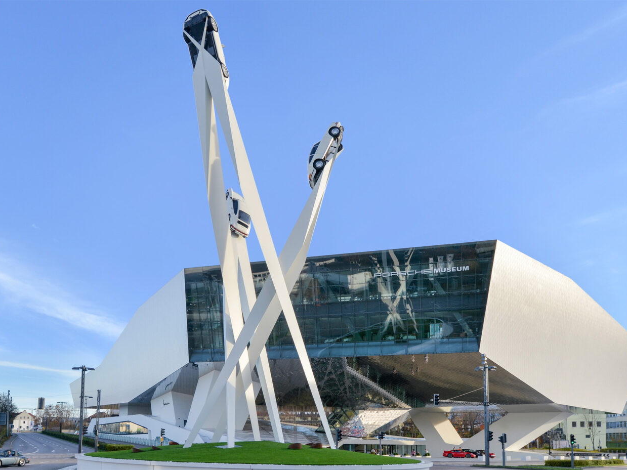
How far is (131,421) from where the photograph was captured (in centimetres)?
6646

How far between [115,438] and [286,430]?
58.7ft

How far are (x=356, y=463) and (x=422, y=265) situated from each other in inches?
1284

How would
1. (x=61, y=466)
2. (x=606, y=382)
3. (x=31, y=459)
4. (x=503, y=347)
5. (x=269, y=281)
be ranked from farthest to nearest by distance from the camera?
(x=606, y=382), (x=503, y=347), (x=31, y=459), (x=61, y=466), (x=269, y=281)

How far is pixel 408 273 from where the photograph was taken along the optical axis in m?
53.7

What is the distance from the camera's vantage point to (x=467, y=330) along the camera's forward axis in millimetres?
52695

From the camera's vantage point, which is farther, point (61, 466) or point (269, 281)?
point (61, 466)

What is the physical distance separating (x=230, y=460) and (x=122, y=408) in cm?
5697

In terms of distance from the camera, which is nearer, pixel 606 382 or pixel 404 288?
pixel 404 288

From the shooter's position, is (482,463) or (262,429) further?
(262,429)

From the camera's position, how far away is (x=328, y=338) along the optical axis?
5684cm

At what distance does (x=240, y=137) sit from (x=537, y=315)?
3794 centimetres

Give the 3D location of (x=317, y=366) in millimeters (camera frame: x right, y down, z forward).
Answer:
(371, 12052, 58467)

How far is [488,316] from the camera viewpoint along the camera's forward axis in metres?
52.4

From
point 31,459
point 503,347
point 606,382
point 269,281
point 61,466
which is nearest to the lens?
point 269,281

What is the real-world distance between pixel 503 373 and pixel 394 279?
1210 centimetres

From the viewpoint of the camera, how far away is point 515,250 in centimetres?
5389

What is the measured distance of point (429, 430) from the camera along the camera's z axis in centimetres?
6770

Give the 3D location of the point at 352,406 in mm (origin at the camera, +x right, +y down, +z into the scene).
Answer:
(3877, 17023, 63514)

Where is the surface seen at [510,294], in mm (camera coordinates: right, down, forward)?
(16576, 4976, 53553)

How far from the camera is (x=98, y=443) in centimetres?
6059

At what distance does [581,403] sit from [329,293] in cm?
2658

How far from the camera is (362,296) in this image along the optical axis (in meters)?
55.2
